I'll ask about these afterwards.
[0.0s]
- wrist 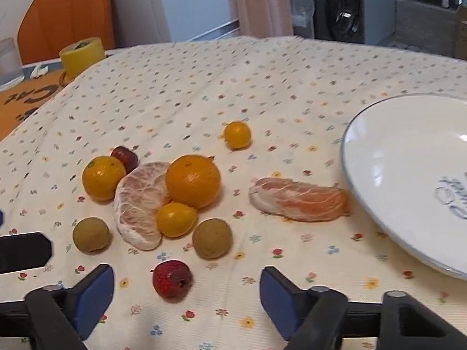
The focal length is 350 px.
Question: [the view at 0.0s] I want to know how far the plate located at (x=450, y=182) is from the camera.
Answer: 227mm

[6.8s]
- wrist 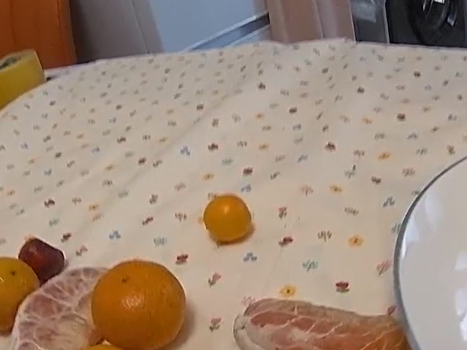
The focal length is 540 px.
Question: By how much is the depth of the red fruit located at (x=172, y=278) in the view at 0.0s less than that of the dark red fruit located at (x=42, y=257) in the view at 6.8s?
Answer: 85mm

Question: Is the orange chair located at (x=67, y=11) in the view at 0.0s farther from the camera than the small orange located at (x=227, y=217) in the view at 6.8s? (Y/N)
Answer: Y

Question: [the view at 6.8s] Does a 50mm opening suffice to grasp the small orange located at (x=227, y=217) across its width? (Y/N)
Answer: Y

